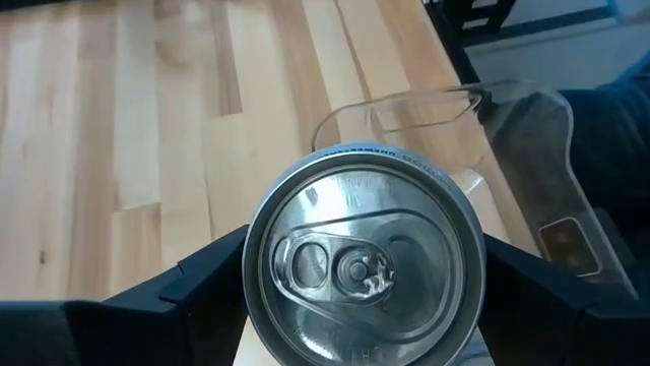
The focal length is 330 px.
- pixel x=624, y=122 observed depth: 495 mm.
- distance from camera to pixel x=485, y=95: 352 mm.
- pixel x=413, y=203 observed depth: 88 mm.
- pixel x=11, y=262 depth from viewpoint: 285 mm.
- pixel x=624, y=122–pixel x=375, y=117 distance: 431 mm.
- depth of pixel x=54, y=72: 366 mm.
